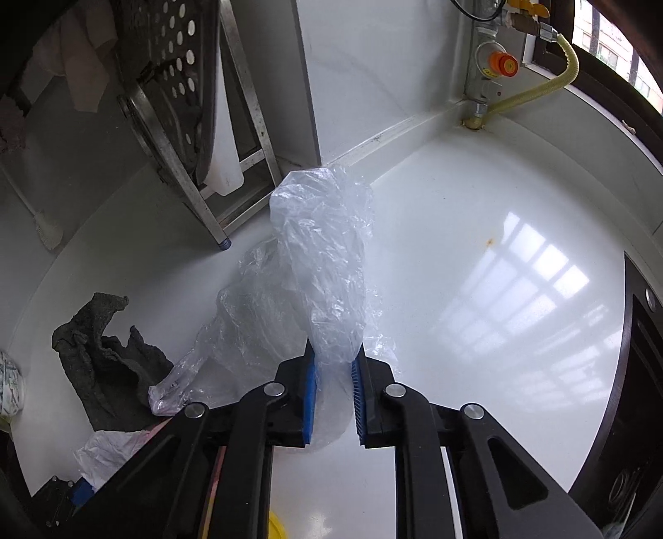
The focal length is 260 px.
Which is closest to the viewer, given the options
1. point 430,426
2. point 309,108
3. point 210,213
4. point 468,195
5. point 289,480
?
point 430,426

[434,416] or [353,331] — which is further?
[353,331]

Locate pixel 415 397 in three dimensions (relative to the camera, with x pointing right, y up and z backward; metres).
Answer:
(0.027, -0.037, -0.074)

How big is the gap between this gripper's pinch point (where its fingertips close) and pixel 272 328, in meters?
0.038

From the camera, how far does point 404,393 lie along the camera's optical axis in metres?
0.076

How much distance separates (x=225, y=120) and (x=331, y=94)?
97 mm

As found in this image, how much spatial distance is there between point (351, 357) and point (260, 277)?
3.20 inches

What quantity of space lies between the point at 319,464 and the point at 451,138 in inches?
15.37

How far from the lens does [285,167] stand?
209 millimetres

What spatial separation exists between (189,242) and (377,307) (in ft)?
0.634

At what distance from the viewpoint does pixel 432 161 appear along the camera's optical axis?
25.9cm

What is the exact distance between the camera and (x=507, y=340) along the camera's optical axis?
0.507 ft

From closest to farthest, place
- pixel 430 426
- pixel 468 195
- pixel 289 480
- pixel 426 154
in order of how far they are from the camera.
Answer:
pixel 430 426
pixel 289 480
pixel 468 195
pixel 426 154

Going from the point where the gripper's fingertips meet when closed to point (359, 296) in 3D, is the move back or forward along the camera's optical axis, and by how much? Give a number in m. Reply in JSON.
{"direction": "back", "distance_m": 0.022}

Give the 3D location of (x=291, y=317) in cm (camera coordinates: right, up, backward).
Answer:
(-2.2, -1.9, -13.6)

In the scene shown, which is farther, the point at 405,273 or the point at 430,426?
the point at 405,273

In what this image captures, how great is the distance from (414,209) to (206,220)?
0.599 feet

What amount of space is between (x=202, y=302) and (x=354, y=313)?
0.147 meters

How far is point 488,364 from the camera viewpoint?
0.487ft

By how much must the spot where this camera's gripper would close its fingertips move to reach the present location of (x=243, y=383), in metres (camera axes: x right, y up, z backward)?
(-0.058, -0.028, -0.018)

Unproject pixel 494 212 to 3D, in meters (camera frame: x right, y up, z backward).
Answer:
(0.164, 0.072, -0.215)

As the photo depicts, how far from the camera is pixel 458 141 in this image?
0.926 ft

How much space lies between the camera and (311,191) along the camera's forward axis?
121mm

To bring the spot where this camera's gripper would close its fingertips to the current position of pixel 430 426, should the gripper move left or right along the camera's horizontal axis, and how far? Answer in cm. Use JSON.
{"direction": "right", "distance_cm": 2.7}

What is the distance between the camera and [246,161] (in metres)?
0.175

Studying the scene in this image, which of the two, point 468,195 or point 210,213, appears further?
point 468,195

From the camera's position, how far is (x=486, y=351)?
0.504 feet
